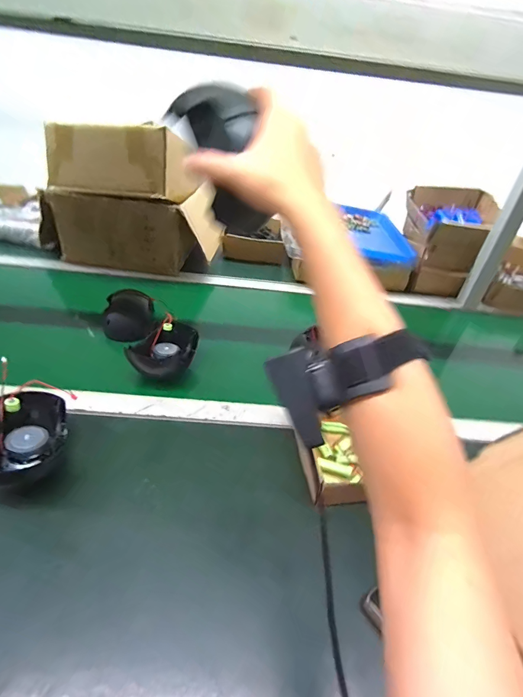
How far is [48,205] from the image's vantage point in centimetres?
80.9

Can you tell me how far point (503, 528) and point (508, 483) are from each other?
42mm

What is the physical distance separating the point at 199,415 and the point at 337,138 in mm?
1224

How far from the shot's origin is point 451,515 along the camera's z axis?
0.603 ft

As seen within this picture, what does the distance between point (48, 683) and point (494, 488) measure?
2.232 ft

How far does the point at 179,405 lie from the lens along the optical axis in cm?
55.4

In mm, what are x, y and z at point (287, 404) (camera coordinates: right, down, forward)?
(19, 41, 254)

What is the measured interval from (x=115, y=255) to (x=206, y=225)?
0.24 metres

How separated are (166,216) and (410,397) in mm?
752

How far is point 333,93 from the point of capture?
1.17m

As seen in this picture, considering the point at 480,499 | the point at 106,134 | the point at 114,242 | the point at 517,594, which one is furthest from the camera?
the point at 114,242

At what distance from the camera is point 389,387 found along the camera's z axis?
0.21 metres

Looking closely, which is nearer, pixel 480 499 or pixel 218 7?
pixel 218 7

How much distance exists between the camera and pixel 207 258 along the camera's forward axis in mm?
884

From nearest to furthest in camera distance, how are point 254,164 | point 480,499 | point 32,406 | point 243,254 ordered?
point 254,164
point 480,499
point 32,406
point 243,254

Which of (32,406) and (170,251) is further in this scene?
(170,251)

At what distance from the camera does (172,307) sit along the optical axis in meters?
0.92

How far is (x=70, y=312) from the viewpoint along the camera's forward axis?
917 mm

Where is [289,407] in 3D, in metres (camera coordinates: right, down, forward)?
(0.020, 0.043, 0.254)

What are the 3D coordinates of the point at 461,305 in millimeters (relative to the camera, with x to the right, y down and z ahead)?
(526, -113, 922)

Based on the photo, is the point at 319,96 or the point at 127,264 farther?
the point at 319,96

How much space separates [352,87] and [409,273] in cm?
70.7

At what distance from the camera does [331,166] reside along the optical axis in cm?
134.8
